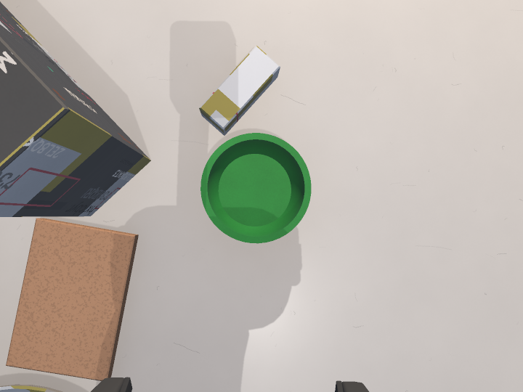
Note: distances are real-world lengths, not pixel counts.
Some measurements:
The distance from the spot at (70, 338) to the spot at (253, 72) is 19.0 centimetres.
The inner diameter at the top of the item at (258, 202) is 5.6 centimetres.
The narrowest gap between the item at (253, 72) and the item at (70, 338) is 8.1 centimetres.
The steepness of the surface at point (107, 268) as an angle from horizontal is 0 degrees.
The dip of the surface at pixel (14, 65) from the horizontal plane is 0 degrees.
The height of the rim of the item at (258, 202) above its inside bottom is 2.2 centimetres.
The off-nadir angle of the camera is 4 degrees.
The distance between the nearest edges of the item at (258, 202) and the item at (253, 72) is 0.8 centimetres.
